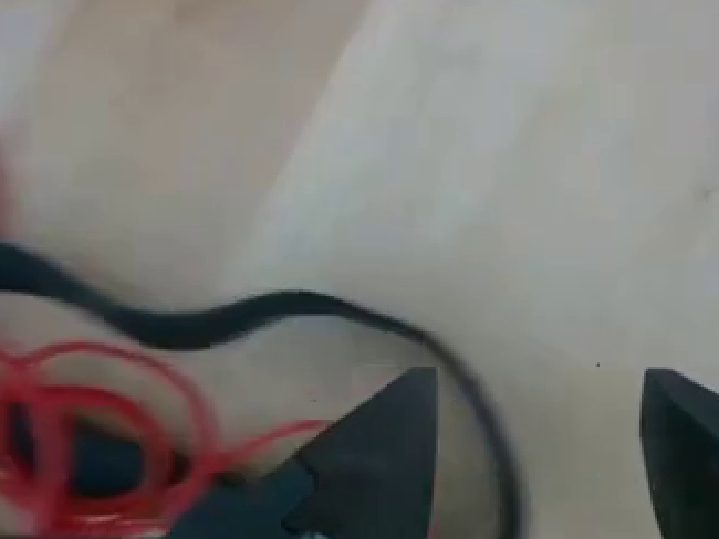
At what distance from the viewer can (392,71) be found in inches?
5.33

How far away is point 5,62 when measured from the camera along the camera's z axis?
14.0 cm

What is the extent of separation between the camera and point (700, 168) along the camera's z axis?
0.130 meters

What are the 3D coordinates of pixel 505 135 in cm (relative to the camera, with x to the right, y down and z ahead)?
(2.8, -2.5, 13.3)

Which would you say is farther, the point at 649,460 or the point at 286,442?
the point at 286,442

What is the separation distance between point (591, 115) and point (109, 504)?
0.112 metres

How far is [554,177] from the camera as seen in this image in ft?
0.432

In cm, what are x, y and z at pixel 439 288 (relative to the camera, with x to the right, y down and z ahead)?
(1.5, 0.3, 13.2)

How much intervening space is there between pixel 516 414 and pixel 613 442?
0.019m

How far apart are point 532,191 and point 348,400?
0.052 metres

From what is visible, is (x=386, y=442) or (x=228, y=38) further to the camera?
(x=228, y=38)

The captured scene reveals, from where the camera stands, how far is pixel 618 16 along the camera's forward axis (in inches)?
5.23

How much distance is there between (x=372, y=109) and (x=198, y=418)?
65 millimetres

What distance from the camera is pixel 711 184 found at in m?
0.129

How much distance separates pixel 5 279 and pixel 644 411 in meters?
0.112

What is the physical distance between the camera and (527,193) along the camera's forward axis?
0.132m

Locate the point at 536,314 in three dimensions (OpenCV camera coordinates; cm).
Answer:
(3.3, 0.8, 13.0)

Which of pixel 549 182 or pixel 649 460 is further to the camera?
pixel 549 182

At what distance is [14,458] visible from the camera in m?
0.132

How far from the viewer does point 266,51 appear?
0.137 m
